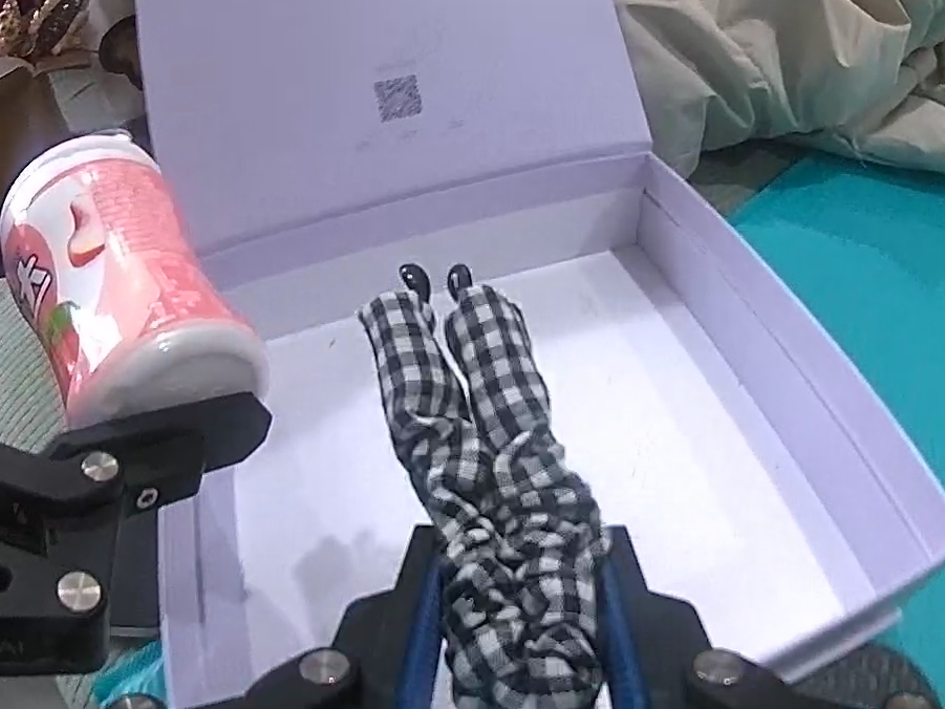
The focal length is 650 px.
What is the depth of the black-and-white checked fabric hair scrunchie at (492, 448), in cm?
11.7
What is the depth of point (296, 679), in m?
0.07
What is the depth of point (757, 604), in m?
0.20
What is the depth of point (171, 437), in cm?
11.9
